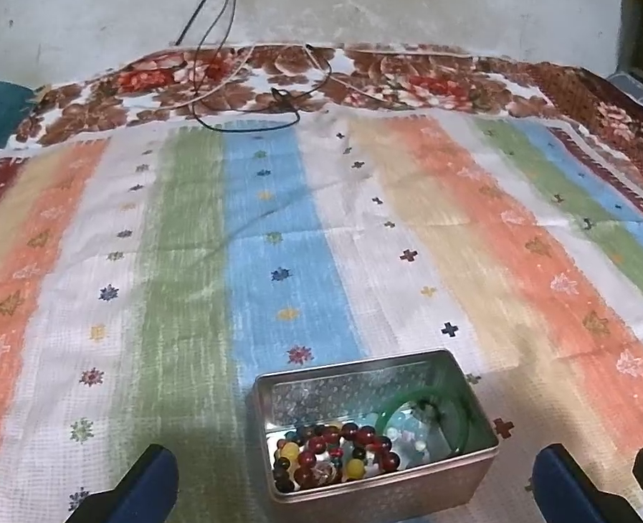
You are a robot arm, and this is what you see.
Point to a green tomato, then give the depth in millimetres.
I can't see the green tomato here.
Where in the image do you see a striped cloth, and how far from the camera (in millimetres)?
(276, 257), 487 mm
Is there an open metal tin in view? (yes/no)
Yes
